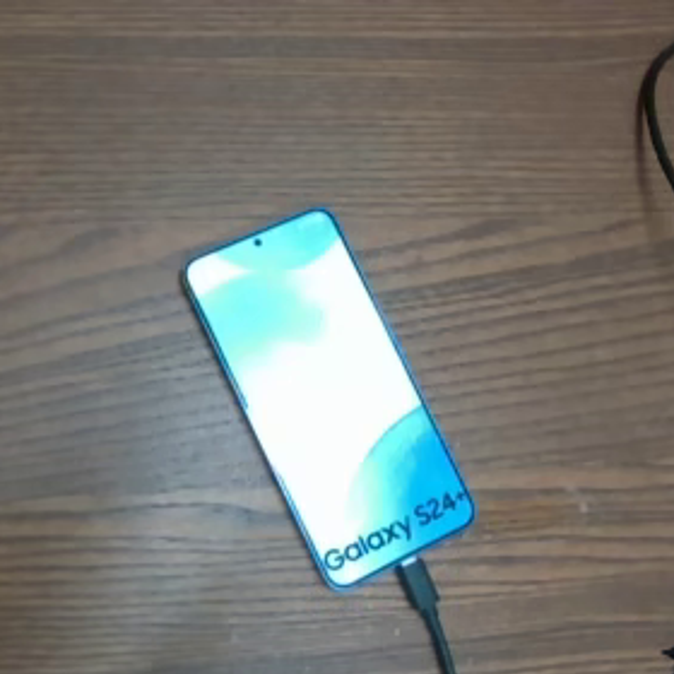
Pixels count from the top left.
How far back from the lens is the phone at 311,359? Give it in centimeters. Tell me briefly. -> The distance between the lens and the phone at 311,359 is 34.3 centimeters.
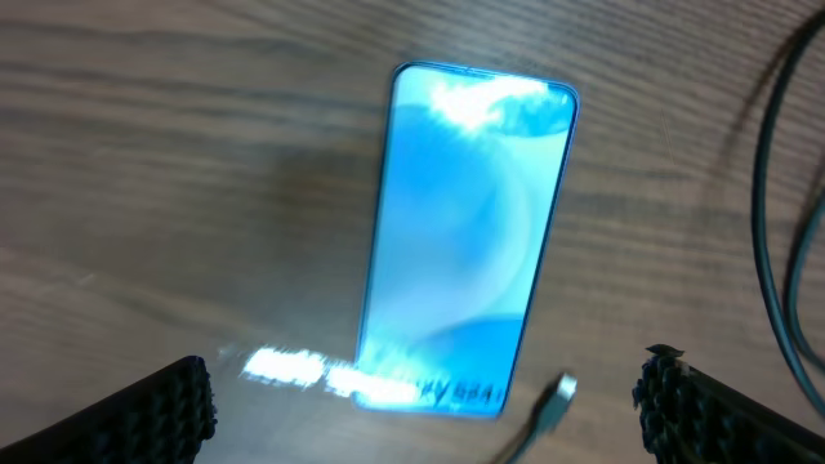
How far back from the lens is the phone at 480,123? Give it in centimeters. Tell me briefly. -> The distance between the lens and the phone at 480,123 is 16.7 centimeters.
